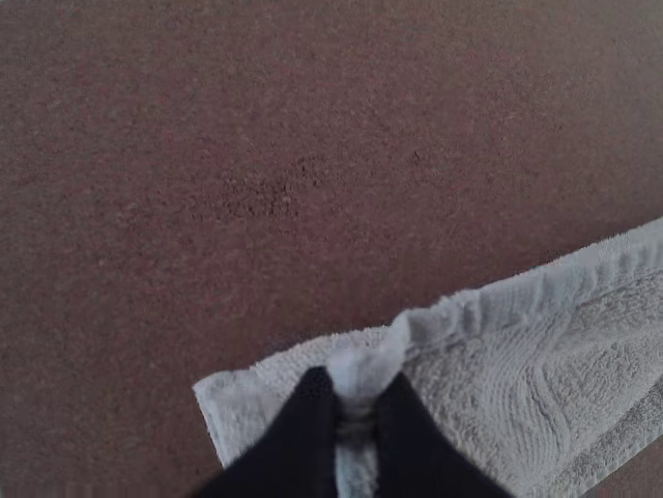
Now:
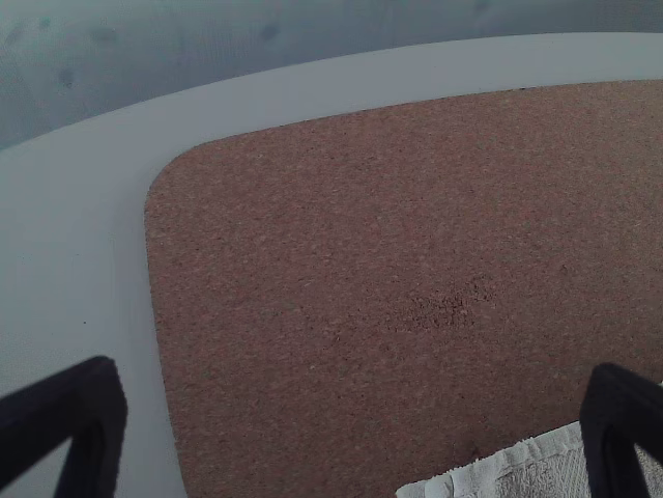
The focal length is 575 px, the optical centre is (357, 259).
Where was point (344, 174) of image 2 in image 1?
[162, 27]
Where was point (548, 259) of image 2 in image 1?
[397, 143]
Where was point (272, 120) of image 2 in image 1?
out of view
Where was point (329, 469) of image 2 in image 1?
[122, 393]
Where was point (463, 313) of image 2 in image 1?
[286, 201]
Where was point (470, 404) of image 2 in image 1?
[289, 316]
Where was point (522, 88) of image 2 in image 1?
out of view
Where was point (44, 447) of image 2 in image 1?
on the gripper
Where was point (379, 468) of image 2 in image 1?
[179, 394]
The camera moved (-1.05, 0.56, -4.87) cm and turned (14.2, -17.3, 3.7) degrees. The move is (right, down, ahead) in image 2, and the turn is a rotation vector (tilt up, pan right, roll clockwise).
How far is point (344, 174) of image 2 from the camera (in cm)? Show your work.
Match in image 1: (162, 27)
Lens distortion: too large to triangulate
Estimated depth ~ 28.1 cm
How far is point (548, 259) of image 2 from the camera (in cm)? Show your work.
Match in image 1: (397, 143)
Lens distortion: too large to triangulate
Estimated depth ~ 26.3 cm
